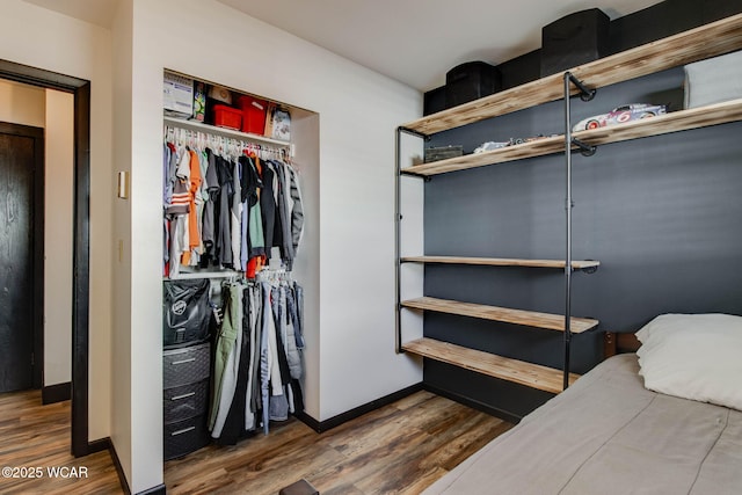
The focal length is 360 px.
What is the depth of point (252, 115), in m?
2.439
